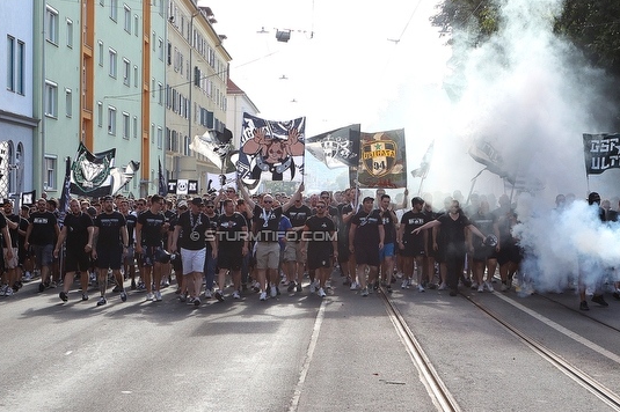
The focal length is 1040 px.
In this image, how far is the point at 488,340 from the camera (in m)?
11.6

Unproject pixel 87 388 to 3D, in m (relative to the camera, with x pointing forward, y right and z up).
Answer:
(8.31, -1.80, -1.48)

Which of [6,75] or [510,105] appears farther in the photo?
[6,75]

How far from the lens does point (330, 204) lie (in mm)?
21063

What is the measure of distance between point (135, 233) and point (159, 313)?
3.42m

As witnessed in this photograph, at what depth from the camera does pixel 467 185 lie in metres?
28.1

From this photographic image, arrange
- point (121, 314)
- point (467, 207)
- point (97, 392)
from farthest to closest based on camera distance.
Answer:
point (467, 207) > point (121, 314) > point (97, 392)

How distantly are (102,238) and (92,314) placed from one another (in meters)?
2.21

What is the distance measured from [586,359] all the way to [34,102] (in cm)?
2727

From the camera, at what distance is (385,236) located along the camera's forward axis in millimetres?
18959

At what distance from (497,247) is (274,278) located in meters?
3.88

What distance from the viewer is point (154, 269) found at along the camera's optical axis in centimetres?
1665

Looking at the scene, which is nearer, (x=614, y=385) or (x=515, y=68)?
(x=614, y=385)

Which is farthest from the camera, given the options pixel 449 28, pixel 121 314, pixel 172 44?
pixel 172 44

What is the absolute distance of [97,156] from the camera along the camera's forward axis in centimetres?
2670

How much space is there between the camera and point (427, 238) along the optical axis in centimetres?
1872

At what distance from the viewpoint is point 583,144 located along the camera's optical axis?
24.6 metres

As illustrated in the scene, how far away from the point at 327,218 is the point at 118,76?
3186cm

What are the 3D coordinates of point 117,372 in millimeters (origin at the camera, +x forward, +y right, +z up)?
(9169, -1714, -1482)

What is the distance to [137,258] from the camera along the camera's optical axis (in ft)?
56.8

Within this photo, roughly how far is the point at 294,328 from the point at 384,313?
2.19 meters

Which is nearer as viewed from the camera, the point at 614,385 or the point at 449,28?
the point at 614,385

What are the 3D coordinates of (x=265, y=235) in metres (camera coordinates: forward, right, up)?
(17.54, -0.75, -0.50)
